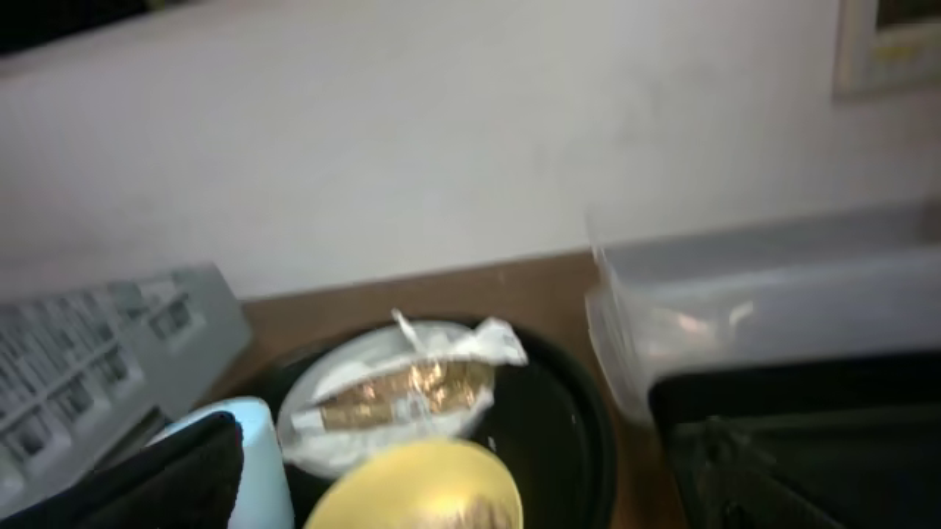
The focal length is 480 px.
To push the light-blue cup seen at (253,501) off the farther of the photo's left and right edges, which side of it do I poke, left or right?
Answer: Left.
If the gripper moved a little to the right in this view, would it get closer to the light-blue cup seen at (253,501)?
Answer: No.
